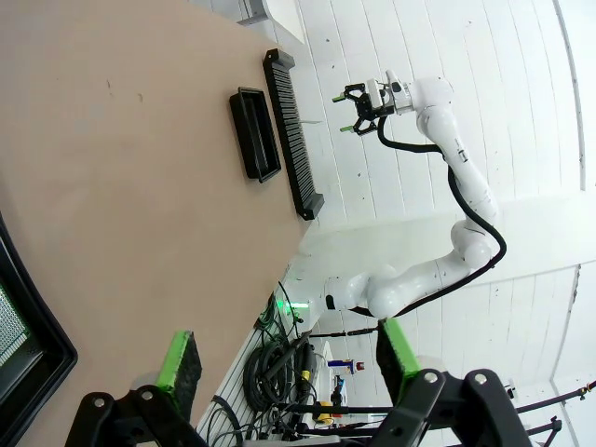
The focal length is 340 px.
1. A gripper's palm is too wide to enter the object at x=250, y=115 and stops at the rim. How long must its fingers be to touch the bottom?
2.1 centimeters
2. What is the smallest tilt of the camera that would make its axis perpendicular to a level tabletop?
74 deg
